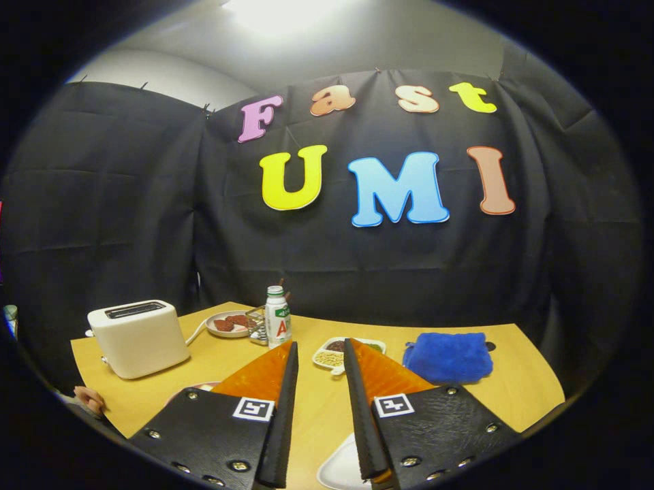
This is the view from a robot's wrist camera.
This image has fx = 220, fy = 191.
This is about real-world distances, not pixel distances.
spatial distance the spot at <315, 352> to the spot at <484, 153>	39 centimetres
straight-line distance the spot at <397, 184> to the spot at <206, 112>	58 centimetres
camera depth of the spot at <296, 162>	37 centimetres
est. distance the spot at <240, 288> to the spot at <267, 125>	39 centimetres
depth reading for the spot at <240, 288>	40 centimetres
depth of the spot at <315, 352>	21 centimetres
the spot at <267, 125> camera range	39 centimetres
